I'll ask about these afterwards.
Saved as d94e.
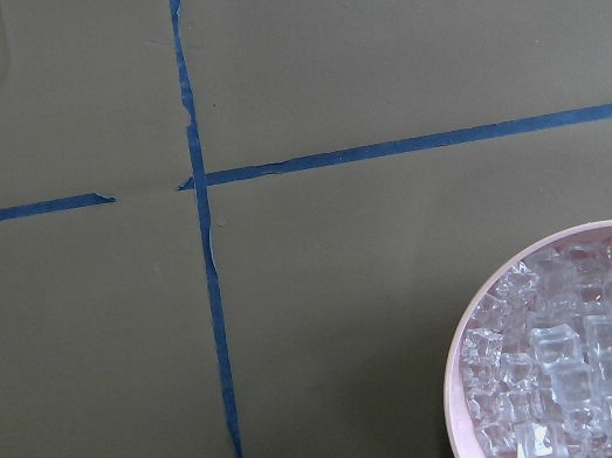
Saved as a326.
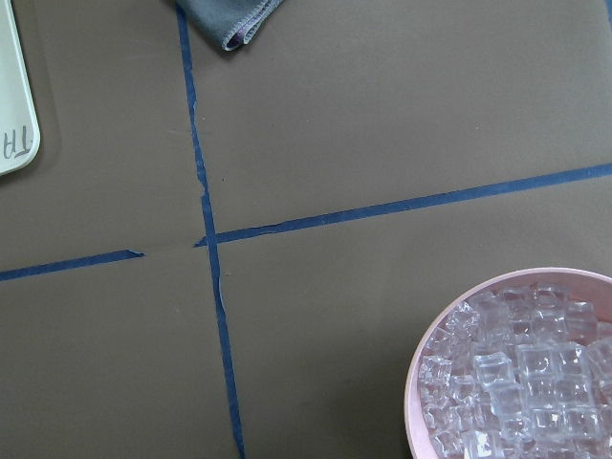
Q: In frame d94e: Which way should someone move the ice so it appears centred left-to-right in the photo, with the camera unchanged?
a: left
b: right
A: a
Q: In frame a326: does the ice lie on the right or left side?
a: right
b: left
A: a
